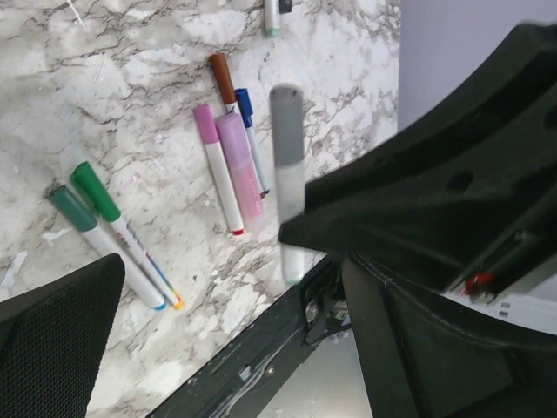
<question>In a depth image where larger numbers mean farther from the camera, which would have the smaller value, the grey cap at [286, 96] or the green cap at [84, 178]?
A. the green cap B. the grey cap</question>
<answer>B. the grey cap</answer>
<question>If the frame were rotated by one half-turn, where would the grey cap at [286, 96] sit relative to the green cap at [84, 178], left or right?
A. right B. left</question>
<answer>B. left</answer>
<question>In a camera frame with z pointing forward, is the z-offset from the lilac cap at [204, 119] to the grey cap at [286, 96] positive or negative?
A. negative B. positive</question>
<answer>A. negative</answer>
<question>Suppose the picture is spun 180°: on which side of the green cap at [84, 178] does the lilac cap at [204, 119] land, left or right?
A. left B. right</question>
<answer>A. left</answer>
